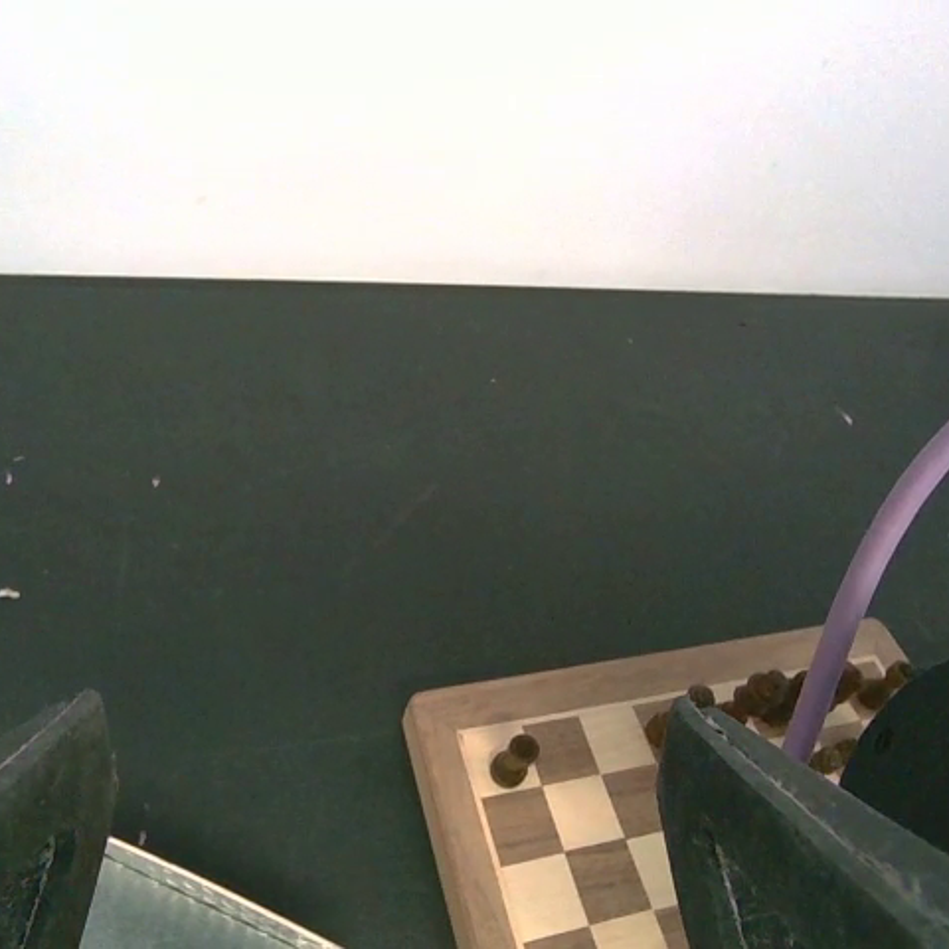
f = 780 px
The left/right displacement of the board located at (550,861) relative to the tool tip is 7.1 centimetres to the right.
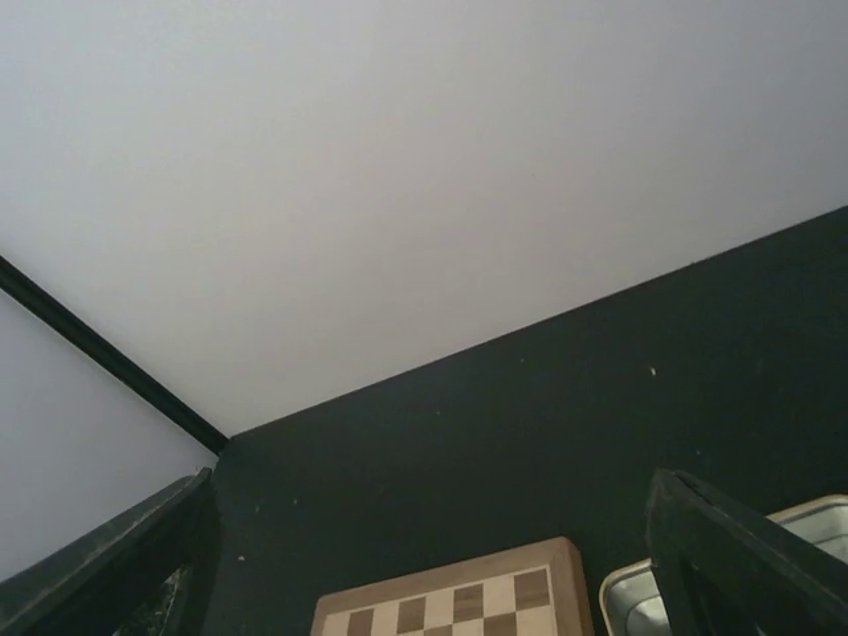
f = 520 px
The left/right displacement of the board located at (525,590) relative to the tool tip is 8.3 centimetres to the right.
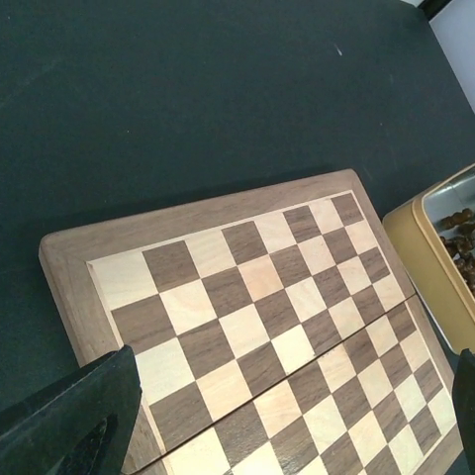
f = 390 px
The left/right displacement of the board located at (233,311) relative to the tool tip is 4.7 centimetres to the left.
